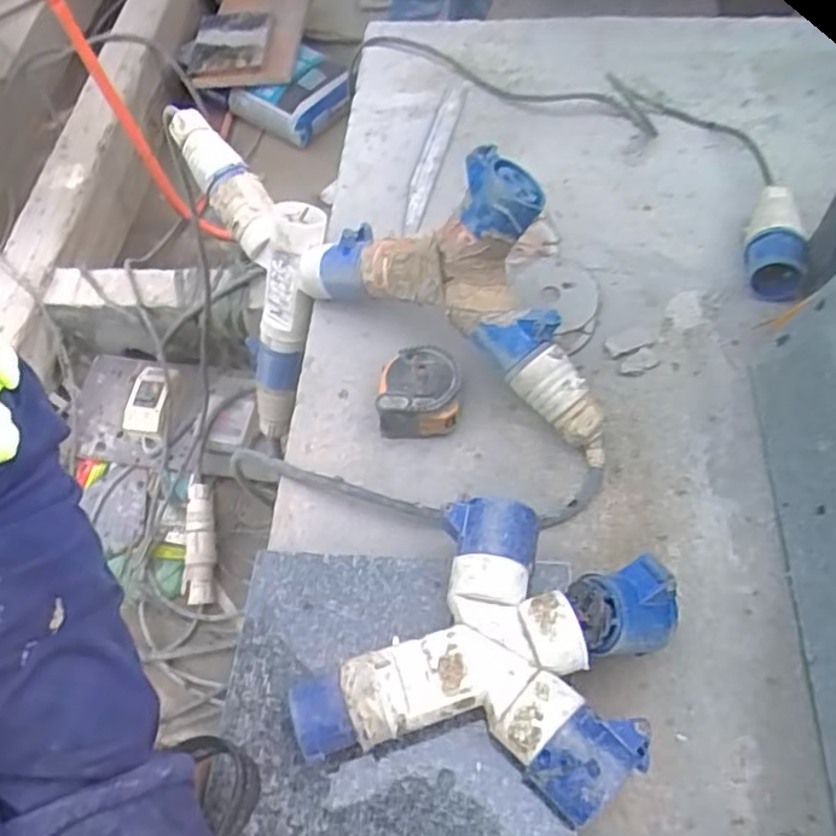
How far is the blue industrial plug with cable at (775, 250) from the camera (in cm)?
62.5
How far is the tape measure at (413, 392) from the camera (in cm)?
59.1
